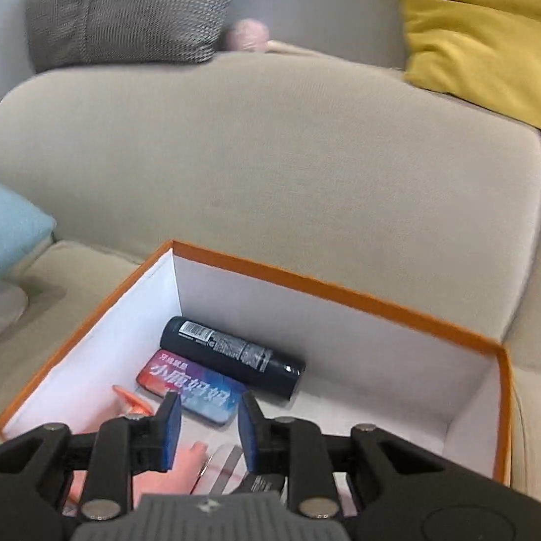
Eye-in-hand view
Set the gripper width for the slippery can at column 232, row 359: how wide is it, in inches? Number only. 1.4
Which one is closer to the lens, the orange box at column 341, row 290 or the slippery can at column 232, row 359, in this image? orange box
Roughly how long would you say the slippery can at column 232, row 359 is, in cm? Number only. 13.2
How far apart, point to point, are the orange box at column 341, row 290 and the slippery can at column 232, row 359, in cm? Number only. 11.5
